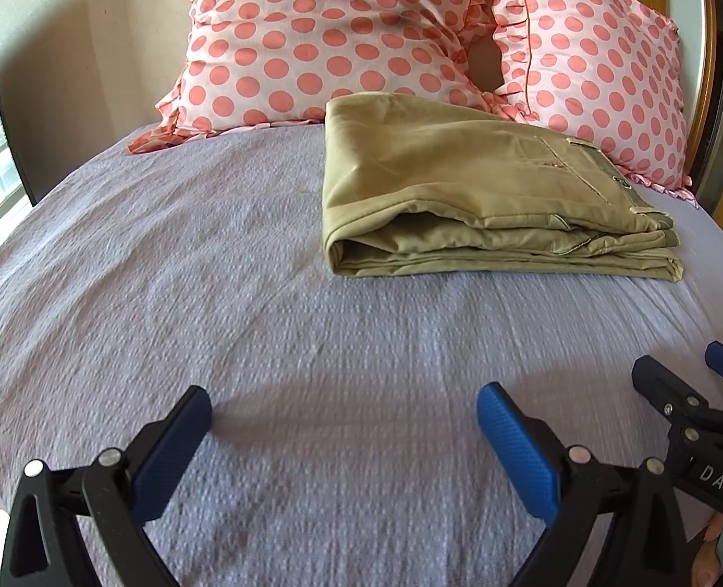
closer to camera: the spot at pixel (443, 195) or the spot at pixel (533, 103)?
spot at pixel (443, 195)
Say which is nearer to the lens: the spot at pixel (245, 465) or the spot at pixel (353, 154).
spot at pixel (245, 465)
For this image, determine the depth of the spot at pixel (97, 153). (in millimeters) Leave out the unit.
504
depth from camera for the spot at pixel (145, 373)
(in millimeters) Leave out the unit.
115
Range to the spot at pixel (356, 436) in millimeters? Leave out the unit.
105
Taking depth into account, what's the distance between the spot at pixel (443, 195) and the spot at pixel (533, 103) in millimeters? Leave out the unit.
355
